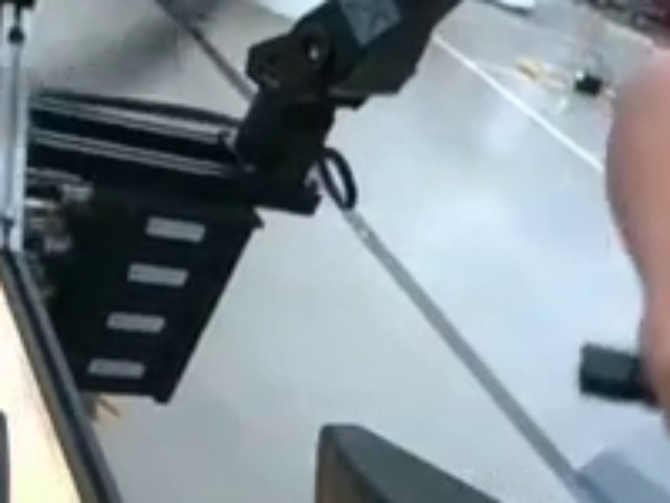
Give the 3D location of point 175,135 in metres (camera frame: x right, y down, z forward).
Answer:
(-0.118, -0.085, 0.797)

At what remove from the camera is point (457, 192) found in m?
3.610

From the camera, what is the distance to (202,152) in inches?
31.29

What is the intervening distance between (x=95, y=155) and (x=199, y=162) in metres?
0.084

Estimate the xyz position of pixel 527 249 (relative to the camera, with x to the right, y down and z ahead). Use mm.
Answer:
(549, -2, 3460)

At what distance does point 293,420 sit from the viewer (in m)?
2.117

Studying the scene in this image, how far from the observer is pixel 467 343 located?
2739 mm

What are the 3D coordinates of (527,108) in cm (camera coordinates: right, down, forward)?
(75.9, -58.5, 480.2)

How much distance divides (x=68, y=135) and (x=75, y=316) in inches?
5.27

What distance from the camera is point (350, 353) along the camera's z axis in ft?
8.009

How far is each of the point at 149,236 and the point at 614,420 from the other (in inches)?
84.66

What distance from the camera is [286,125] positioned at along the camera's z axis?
791mm

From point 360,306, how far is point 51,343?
2124 millimetres

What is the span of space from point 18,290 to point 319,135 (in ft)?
0.983

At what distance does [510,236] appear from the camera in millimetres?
3480

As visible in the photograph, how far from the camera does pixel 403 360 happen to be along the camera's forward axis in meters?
2.519

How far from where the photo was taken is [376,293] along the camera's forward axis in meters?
2.770
